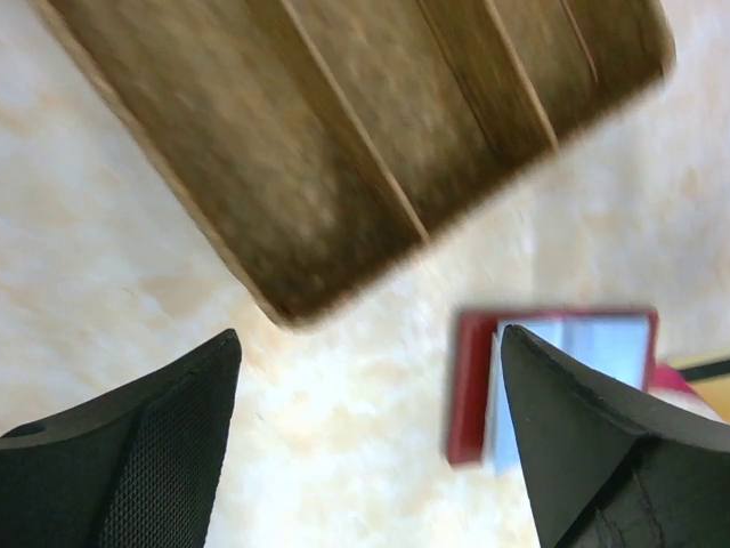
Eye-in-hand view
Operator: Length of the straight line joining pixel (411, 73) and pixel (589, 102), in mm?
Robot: About 112 mm.
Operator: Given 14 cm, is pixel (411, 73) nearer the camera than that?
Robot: No.
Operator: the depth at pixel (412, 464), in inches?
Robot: About 12.7 in.
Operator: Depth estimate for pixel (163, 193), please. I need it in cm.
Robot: About 26.1 cm.
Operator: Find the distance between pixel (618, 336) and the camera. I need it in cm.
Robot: About 33.9 cm.
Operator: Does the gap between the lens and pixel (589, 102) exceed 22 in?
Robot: No.
